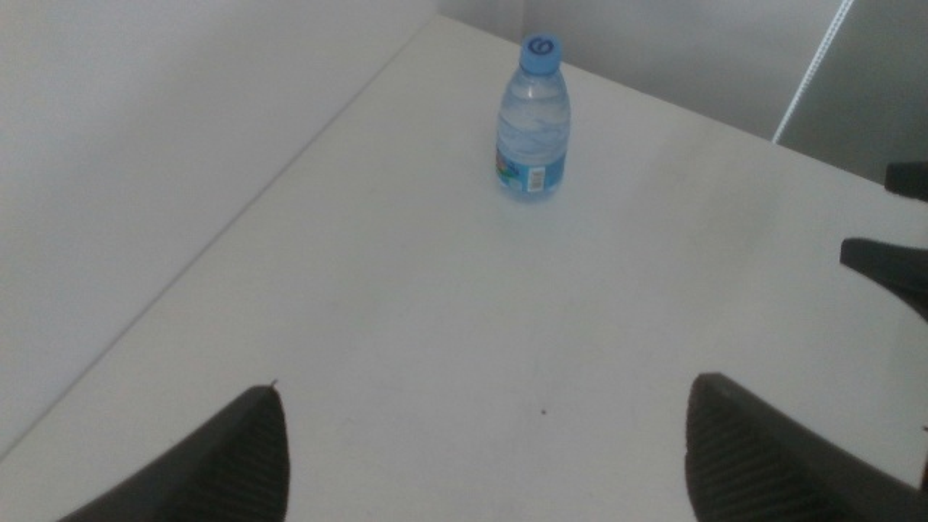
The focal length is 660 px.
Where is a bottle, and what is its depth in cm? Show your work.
Location: (532, 122)
Edges: (498, 113), (570, 119)
Span in pixels = sqrt((570 - 498)**2 + (119 - 113)**2) = 72 px
Real span ~ 6.1 cm
Depth = focal length * real span / span in pixels = 660 * 6.1 / 72 = 55.9 cm
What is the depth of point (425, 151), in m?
0.676
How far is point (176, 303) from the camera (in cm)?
60.3
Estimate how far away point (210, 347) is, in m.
0.579
